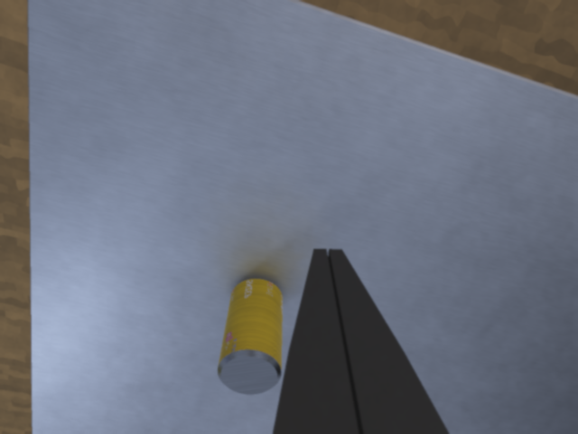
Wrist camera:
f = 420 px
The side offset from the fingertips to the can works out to 4.6 cm left.
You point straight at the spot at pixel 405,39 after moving 9.8 cm right and 2.3 cm up.
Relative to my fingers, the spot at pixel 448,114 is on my right.
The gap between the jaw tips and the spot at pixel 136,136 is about 37.5 cm.
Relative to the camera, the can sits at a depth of 42.6 cm.
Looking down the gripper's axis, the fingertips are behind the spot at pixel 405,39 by 32.7 cm.
